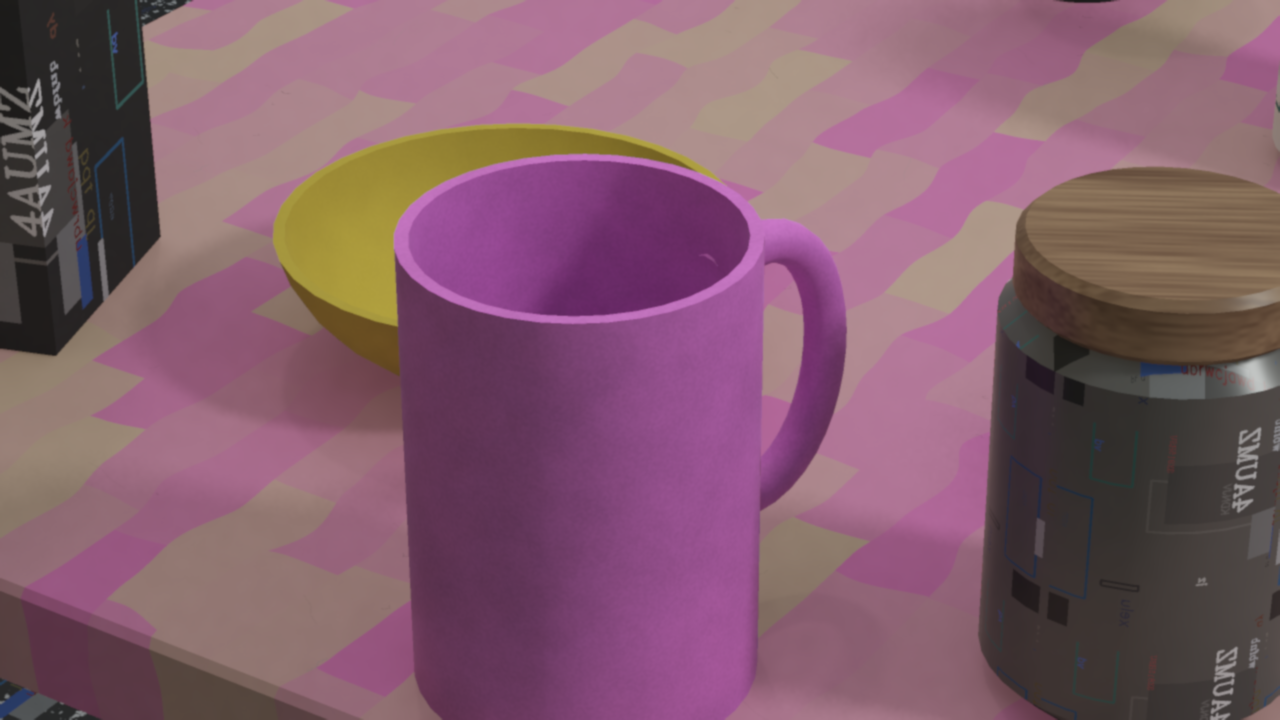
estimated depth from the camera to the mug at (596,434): 25.0 inches.
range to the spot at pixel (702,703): 26.8 inches.
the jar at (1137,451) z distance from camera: 25.2 inches.
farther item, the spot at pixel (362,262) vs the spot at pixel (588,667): The spot at pixel (362,262).
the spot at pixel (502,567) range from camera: 25.8 inches.
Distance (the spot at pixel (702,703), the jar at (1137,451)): 4.4 inches.
